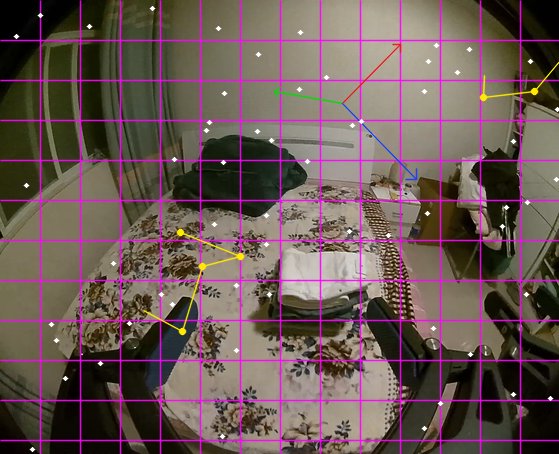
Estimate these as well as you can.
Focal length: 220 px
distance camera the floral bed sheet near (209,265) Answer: 1.07 m
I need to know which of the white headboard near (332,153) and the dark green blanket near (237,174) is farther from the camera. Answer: the white headboard
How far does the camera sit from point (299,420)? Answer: 0.56 m
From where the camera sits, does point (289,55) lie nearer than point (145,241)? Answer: no
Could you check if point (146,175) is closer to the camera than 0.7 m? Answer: no
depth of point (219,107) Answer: 1.68 m
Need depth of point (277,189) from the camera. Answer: 1.63 m
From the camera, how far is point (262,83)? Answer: 1.53 m
